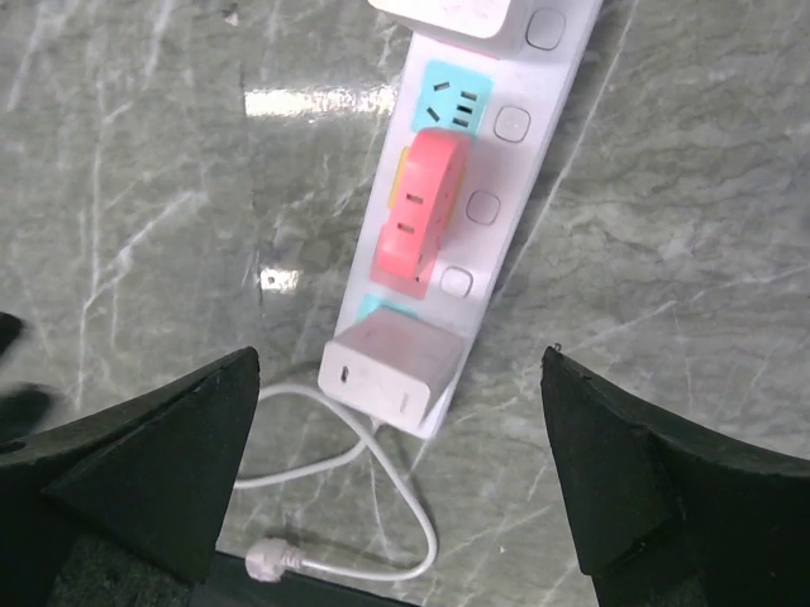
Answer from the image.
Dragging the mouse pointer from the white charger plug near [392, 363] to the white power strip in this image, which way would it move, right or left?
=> right
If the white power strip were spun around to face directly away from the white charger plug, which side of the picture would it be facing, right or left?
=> right
